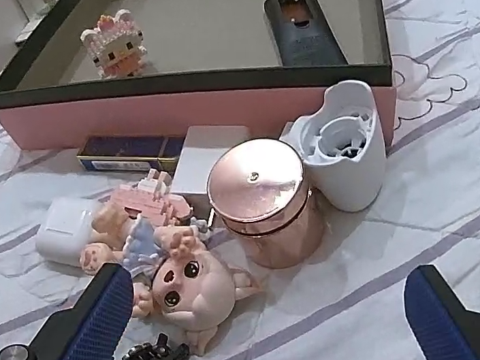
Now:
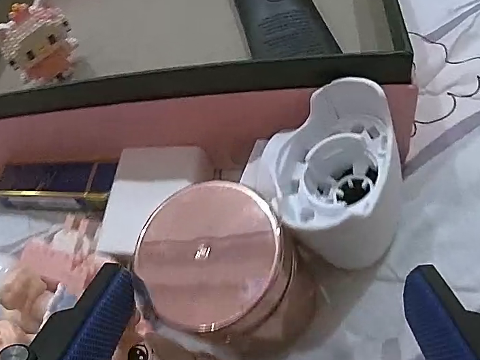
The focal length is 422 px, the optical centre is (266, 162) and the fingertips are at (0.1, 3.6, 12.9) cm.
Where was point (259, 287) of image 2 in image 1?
[288, 197]
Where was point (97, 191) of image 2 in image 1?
[168, 156]
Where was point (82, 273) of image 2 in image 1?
[159, 204]
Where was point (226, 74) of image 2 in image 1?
[263, 75]
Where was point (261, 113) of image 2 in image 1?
[289, 104]
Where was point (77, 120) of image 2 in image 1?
[149, 104]
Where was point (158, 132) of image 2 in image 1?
[214, 115]
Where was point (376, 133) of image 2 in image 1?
[367, 117]
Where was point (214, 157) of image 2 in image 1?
[256, 133]
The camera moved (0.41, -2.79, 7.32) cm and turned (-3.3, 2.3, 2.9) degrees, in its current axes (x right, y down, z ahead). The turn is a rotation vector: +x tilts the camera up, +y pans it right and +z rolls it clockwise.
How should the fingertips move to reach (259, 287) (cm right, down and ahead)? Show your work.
Match in image 1: (288, 197)
Lens distortion: small
Without the rotation = (288, 197) rotated by (3.3, -2.3, -2.9) degrees = (272, 172)
Parallax in y = 172 − 287 = -115 px
Pixels from centre = 172 − 162 = 10 px
Depth = (focal length × move down − pixels from centre × move ahead) ÷ parallax = (422 × (-2.79) − 10 × 7.32) ÷ (-115) = (-1177.38 − 73.2) ÷ (-115) = -1250.58 ÷ (-115) = 10.9 cm
Right of the camera = (x − centre x) × depth ÷ focal length = (259 − 266) × 10.9 ÷ 422 = -0.2 cm
Down from the camera = (y − centre y) × depth ÷ focal length = (287 − 162) × 10.9 ÷ 422 = 3.2 cm
Offset = (right, down, depth) − fingertips = (-0.2, 3.2, 10.9) − (0.1, 3.6, 12.9) = (-0.3, -0.4, -2.0) cm
Between the fingers? yes
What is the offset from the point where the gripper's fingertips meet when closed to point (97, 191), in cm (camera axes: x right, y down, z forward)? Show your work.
Match in image 1: (168, 156)
Lens distortion: noticeable, but triangulation still works here
Without the rotation = (168, 156) rotated by (3.3, -2.3, -2.9) degrees = (149, 137)
Parallax in y = 137 − 191 = -54 px
Pixels from centre = 137 − 162 = -25 px
Depth = (focal length × move down − pixels from centre × move ahead) ÷ parallax = (422 × (-2.79) − (-25) × 7.32) ÷ (-54) = (-1177.38 − (-183)) ÷ (-54) = -994.38 ÷ (-54) = 18.4 cm
Right of the camera ≈ -7.9 cm
Down from the camera ≈ 1.4 cm
Offset = (right, down, depth) − fingertips = (-7.9, 1.4, 18.4) − (0.1, 3.6, 12.9) = (-8.0, -2.2, 5.5) cm
Between the fingers? no
